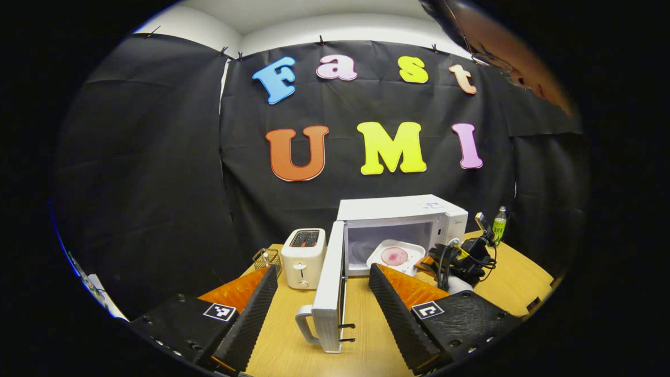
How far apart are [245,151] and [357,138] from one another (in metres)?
0.55

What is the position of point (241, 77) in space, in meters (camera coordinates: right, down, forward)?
(-0.529, -0.727, 0.754)

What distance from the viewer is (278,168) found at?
80.9 centimetres

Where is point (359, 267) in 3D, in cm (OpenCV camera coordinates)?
(7.7, 27.9, 51.0)

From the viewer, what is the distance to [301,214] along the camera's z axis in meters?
0.82

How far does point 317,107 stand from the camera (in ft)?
2.62

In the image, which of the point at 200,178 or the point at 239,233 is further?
the point at 239,233

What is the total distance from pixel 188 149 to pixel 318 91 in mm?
695

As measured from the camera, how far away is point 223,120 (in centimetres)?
76.6

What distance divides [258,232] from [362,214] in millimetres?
599

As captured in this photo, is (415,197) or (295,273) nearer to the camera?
(295,273)

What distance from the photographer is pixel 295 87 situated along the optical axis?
2.565 ft

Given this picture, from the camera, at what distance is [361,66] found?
2.540 feet

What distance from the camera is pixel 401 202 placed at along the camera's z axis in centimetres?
59.8

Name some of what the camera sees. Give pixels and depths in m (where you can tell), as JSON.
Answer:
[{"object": "white toaster", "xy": [304, 257], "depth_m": 0.434}, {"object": "small wire basket", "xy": [267, 259]}, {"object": "wooden desk", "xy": [363, 335]}]

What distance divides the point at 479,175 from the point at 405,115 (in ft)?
1.83

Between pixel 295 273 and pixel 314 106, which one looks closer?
pixel 295 273

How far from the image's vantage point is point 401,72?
76.7cm
